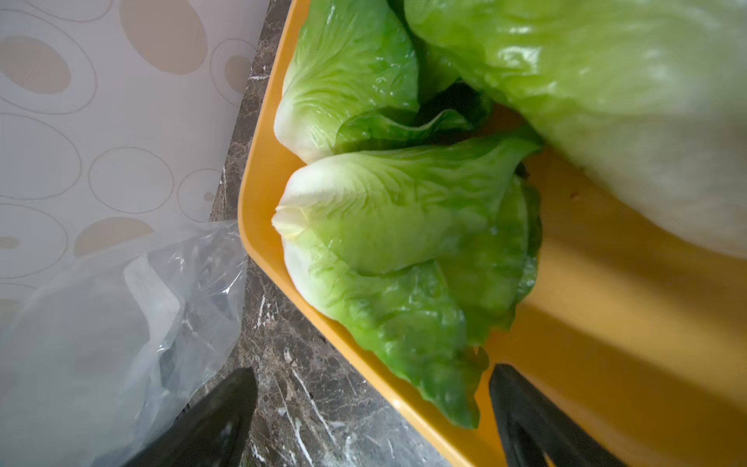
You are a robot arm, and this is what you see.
hand lateral shift for the yellow tray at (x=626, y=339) = right: 12.6 cm
forward distance from fingertips along the gripper's pointing direction to the yellow tray = 3.2 cm
